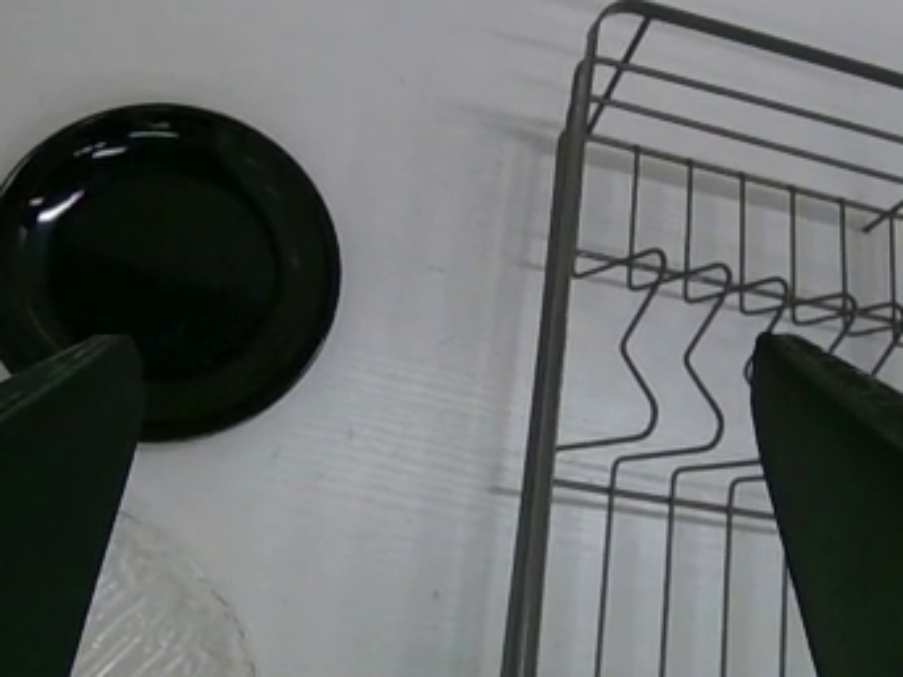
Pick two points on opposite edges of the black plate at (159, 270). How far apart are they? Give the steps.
Real size ≈ 14.9 cm
Edge pixels: (5, 184), (320, 348)
Apparent size = √((320 − 5)² + (348 − 184)²) = 355 px
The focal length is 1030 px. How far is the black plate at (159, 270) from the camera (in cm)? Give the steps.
Depth = focal length × real size / apparent size = 1030 × 14.9 / 355 = 43.2 cm
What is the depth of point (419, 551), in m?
0.451
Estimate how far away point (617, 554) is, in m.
0.477
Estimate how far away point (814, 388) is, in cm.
12.3
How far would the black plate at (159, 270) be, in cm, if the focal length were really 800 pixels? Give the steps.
Depth = focal length × real size / apparent size = 800 × 14.9 / 355 = 33.6 cm
